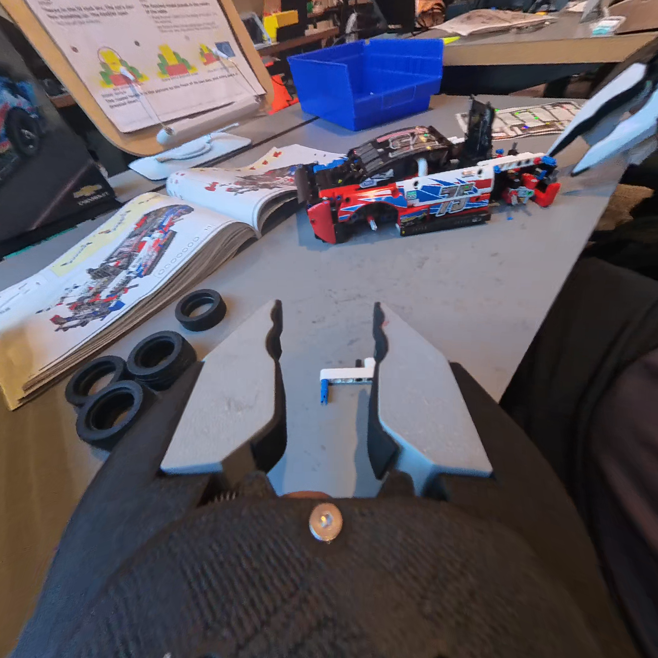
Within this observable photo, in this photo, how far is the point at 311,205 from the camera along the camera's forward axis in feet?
0.949

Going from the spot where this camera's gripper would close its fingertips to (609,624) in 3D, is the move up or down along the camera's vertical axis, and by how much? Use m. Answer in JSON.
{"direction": "down", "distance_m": 0.060}

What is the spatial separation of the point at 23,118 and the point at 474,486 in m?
0.633

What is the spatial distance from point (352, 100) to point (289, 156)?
0.506ft

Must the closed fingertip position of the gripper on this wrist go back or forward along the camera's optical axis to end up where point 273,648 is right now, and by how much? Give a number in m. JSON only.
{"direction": "back", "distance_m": 0.115}

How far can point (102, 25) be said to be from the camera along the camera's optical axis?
0.386 metres

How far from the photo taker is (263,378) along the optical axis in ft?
0.283

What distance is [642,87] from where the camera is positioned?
284 millimetres

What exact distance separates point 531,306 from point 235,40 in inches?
26.42

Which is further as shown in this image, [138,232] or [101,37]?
[101,37]

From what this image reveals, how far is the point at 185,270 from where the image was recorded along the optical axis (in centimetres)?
27.9

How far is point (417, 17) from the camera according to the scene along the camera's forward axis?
817mm

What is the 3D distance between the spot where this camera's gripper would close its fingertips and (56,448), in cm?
21.7

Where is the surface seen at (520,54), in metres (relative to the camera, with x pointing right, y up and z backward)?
(0.365, 0.523, -0.526)

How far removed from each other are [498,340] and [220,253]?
278 mm

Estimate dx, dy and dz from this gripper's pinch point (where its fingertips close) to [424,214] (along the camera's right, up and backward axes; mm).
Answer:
(103, 108, -145)

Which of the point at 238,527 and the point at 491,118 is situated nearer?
the point at 238,527

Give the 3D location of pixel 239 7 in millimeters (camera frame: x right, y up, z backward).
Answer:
(-493, 1773, -1520)

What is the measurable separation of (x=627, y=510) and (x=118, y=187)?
0.766 m

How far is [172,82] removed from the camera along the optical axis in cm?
44.0

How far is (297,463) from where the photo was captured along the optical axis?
0.548 feet

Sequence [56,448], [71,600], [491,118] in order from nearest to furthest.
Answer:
[71,600], [56,448], [491,118]

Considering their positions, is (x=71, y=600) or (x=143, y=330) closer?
(x=71, y=600)

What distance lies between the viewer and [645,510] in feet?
0.533

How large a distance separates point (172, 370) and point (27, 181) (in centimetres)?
45.7

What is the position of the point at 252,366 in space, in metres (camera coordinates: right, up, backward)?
(-0.025, -0.012, -0.090)

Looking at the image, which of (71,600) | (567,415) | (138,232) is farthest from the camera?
(138,232)
